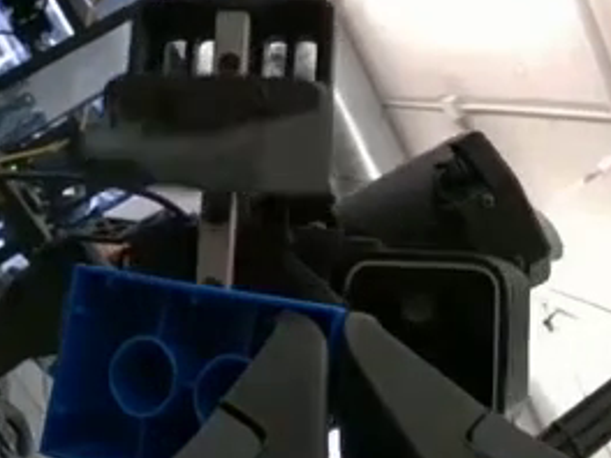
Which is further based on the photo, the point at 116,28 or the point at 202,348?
the point at 116,28

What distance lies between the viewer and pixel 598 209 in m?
3.520

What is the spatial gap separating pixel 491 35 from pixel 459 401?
142.99 inches

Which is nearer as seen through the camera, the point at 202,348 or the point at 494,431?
the point at 494,431

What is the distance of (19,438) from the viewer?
4.164 feet

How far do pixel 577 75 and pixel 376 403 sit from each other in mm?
3338

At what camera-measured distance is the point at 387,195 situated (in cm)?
28.5

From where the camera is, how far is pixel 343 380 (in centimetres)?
9.1

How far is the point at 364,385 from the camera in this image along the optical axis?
0.085 m

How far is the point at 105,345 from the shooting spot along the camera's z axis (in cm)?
12.5

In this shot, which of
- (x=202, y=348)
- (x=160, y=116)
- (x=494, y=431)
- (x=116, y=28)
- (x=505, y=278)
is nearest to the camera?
(x=494, y=431)

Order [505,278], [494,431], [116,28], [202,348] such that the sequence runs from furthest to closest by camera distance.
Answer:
[116,28] > [505,278] > [202,348] > [494,431]

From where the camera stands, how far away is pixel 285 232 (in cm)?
20.5

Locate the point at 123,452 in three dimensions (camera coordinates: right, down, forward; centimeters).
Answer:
(-3.0, 3.7, 12.3)

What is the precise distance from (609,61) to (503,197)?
9.580 ft

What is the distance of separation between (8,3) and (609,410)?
2.729 ft

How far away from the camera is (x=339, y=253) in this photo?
215mm

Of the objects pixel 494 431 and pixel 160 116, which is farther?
pixel 160 116

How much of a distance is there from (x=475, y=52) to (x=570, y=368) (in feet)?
6.274

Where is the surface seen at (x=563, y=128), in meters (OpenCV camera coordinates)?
(1.150, -0.452, 3.423)

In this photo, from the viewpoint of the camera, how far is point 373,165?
4.706 m

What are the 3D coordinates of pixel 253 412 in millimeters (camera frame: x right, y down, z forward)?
(-5, 18, 75)

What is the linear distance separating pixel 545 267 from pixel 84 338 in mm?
199
